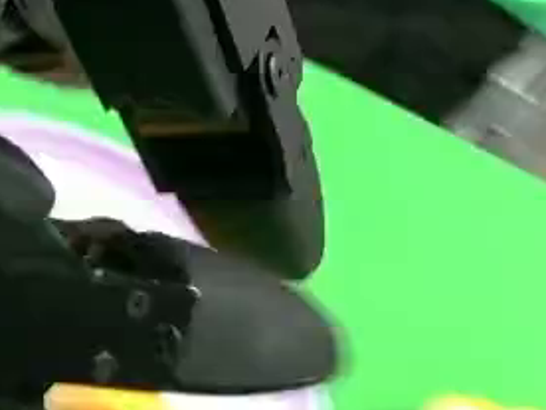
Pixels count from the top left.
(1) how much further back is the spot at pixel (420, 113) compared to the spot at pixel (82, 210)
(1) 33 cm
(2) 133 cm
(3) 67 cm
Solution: 3
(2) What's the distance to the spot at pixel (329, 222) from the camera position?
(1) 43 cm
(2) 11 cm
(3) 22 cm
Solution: 1
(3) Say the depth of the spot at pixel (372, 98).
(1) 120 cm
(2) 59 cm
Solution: 2
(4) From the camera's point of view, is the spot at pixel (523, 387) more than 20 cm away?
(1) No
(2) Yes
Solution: 2
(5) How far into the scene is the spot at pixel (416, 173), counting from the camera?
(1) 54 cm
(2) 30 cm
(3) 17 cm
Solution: 1
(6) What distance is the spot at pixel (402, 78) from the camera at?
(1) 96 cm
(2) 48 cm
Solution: 1
